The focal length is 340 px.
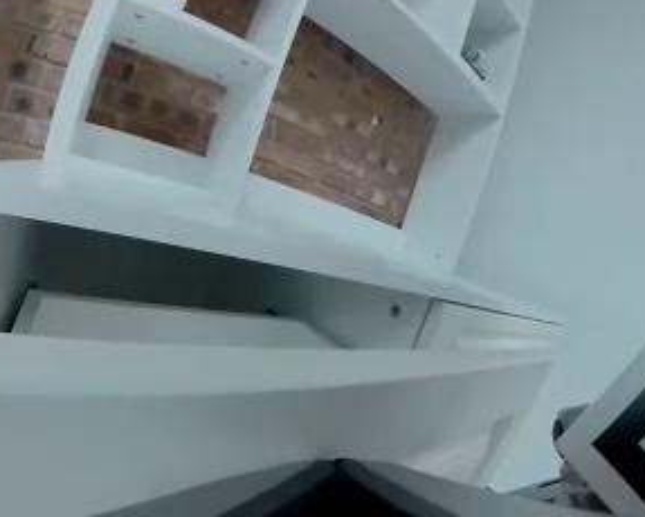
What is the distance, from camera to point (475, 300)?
1.322 ft

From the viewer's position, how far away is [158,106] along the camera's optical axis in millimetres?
722

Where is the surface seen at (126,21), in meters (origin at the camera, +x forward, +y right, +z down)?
(0.462, -0.313, -0.388)

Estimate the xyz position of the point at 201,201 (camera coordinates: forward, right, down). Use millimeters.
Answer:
(487, -176, -85)

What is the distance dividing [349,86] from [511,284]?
87.5cm

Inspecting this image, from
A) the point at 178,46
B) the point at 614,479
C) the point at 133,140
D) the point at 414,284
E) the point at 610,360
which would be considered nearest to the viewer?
the point at 614,479

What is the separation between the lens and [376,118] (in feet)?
3.558

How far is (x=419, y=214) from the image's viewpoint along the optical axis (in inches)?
45.43

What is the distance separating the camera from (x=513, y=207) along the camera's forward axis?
119.6 centimetres

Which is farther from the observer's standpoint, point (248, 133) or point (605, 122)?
point (605, 122)

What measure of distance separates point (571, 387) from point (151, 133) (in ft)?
4.607

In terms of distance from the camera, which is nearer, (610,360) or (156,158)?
(156,158)

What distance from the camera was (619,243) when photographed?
35.28 inches

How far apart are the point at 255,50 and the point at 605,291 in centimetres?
116.6

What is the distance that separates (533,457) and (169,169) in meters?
1.380

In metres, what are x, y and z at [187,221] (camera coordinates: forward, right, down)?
(0.181, -0.073, -0.021)

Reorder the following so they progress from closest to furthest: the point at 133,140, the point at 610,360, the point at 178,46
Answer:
the point at 178,46, the point at 133,140, the point at 610,360

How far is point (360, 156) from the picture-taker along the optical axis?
108.9cm

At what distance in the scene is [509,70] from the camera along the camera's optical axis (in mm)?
956

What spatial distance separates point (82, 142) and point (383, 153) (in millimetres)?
880

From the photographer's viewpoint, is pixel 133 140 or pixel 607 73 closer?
pixel 133 140

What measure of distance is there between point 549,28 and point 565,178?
27.77 inches

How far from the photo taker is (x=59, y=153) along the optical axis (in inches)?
15.47
